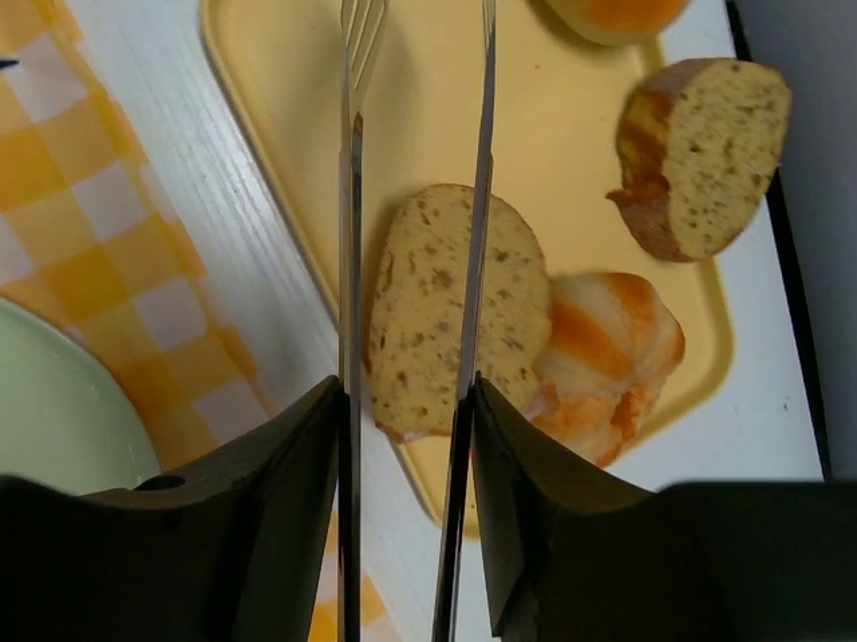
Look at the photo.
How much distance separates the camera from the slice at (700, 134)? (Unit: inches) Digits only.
10.6

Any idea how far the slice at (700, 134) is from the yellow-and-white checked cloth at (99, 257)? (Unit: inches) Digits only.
11.4

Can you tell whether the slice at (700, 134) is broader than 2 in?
Yes.

